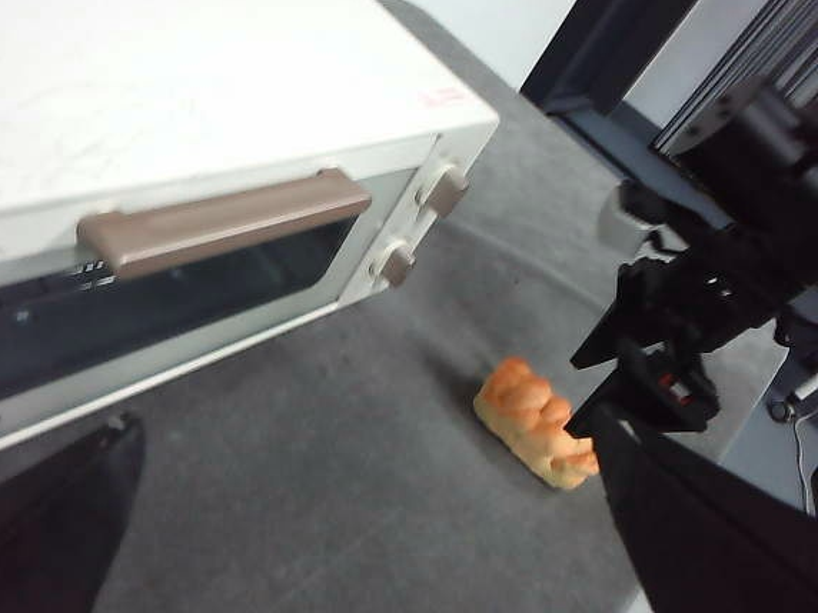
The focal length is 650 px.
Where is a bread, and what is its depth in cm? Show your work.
Position in the image: (535, 420)
Edge pixels: (514, 453), (565, 400)
Apparent span = √((565 − 514)² + (453 − 400)²) = 74 px
Physical span ≈ 5.7 cm
Distance = focal length × physical span / apparent span = 650 × 5.7 / 74 = 50.1 cm
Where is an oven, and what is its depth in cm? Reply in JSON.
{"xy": [162, 99], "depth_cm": 28.2}
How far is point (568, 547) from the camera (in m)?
0.472
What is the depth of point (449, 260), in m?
0.647
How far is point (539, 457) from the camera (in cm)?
48.3
